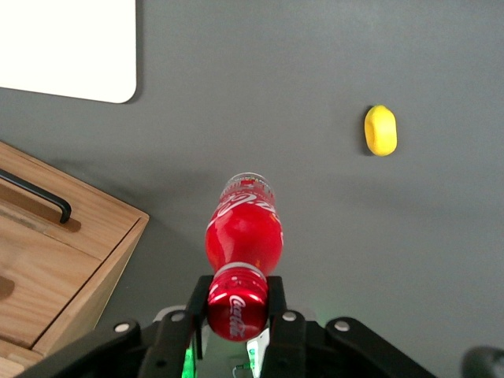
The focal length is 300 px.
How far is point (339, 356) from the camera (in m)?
0.096
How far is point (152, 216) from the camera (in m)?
0.589
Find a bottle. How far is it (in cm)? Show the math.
Location: (244, 240)
Endpoints: (207, 257), (279, 257)
Apparent size = 279 - 207 = 72 px
Actual size ≈ 4.3 cm
Distance from the camera = focal length × actual size / apparent size = 300 × 4.3 / 72 = 17.9 cm
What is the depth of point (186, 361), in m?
0.104
